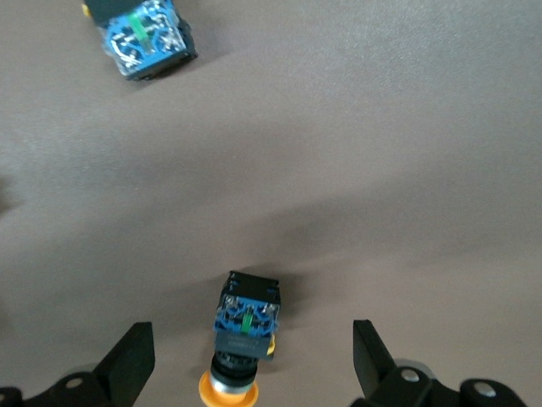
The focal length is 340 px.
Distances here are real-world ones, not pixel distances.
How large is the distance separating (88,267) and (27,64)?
4.73 inches

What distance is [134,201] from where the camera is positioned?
0.666 feet

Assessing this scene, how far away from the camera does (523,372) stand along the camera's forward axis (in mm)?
239

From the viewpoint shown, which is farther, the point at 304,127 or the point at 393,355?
the point at 393,355

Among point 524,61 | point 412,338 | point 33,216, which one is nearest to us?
point 524,61

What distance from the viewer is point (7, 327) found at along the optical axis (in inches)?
8.98

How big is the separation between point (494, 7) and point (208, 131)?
163mm

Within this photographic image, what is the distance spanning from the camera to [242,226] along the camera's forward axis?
20.7 centimetres

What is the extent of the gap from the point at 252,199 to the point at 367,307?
0.346ft

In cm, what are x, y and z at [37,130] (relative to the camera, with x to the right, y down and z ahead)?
(-13.1, -4.1, 19.1)

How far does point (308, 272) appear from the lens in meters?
0.22

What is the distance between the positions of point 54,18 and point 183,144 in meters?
0.09

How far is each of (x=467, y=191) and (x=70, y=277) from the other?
252mm

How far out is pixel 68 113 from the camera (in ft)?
0.62

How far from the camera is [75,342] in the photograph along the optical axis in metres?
0.23

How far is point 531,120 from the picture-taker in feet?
0.62

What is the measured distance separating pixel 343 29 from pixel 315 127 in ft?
0.17

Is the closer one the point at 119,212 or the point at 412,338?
the point at 119,212

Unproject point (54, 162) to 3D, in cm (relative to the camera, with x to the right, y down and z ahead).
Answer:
(-12.5, -2.4, 19.6)

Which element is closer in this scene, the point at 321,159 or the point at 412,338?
the point at 321,159

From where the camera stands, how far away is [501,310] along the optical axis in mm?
225

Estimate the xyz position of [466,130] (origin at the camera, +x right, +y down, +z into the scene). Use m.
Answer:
(0.111, -0.042, 0.191)

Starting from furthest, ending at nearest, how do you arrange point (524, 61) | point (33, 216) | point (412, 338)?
point (412, 338) → point (33, 216) → point (524, 61)
